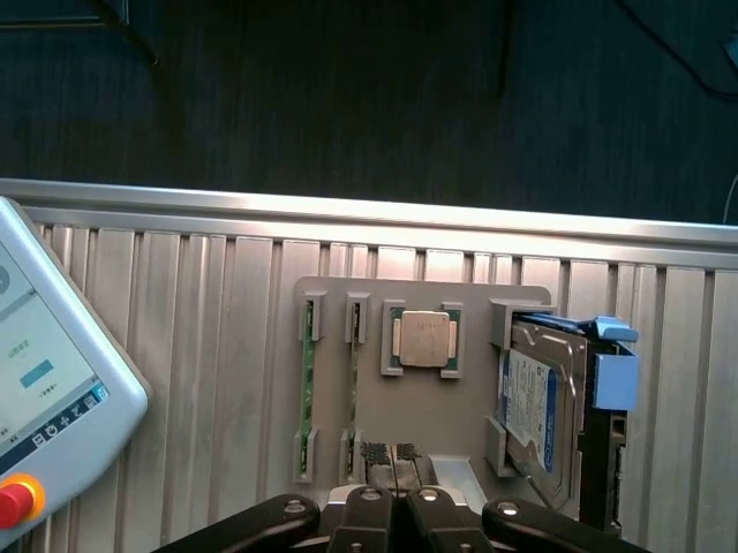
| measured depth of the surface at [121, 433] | 346 millimetres |
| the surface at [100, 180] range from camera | 1253 millimetres |
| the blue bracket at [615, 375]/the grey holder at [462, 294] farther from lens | the grey holder |
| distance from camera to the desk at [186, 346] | 384 millimetres |
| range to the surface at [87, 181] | 1254 millimetres |
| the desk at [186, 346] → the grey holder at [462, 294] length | 236 millimetres |
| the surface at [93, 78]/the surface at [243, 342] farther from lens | the surface at [93, 78] |
